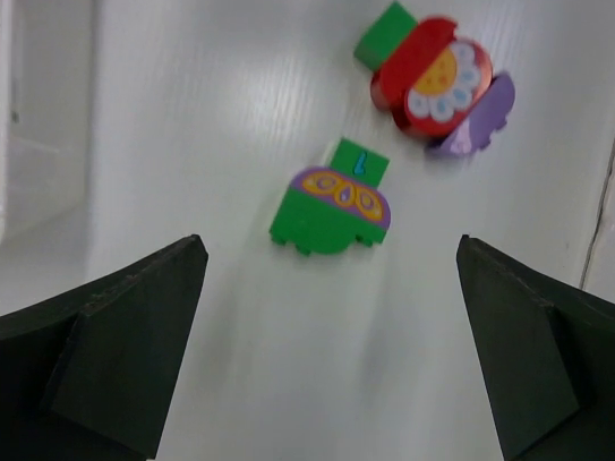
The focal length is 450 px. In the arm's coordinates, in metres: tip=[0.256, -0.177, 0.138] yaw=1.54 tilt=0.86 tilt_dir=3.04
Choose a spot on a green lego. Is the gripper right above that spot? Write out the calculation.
Green lego: at (334, 207)
Where the gripper would land: (321, 223)
Gap right in the picture ≈ 0.008 m
Gap up in the picture ≈ 0.009 m
Picture right, in the arm's axes = (cos(yaw), sin(yaw)) = (cos(1.54), sin(1.54)) = (0.031, 1.000)
Picture up, in the arm's axes = (-sin(yaw), cos(yaw)) = (-1.000, 0.031)
Move = gap right × picture right + gap up × picture up = 0.008 × (0.031, 1.000) + 0.009 × (-1.000, 0.031) = (-0.009, 0.008) m
Target = tip + move = (0.256, -0.177) + (-0.009, 0.008) = (0.247, -0.169) m
Distance to move = √((-0.009)² + 0.008²) = 0.012 m
Lined up (within 0.02 m)? 0.012 < 0.02, so yes
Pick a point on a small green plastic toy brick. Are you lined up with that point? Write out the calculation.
Small green plastic toy brick: at (389, 30)
Where the gripper would land: (321, 223)
Gap right in the picture ≈ 0.040 m
Gap up in the picture ≈ 0.111 m
Picture right, in the arm's axes = (cos(yaw), sin(yaw)) = (cos(1.54), sin(1.54)) = (0.031, 1.000)
Picture up, in the arm's axes = (-sin(yaw), cos(yaw)) = (-1.000, 0.031)
Move = gap right × picture right + gap up × picture up = 0.040 × (0.031, 1.000) + 0.111 × (-1.000, 0.031) = (-0.110, 0.043) m
Target = tip + move = (0.256, -0.177) + (-0.110, 0.043) = (0.146, -0.134) m
Distance to move = √((-0.110)² + 0.043²) = 0.118 m
Lined up (within 0.02 m)? 0.118 ≥ 0.02, so no
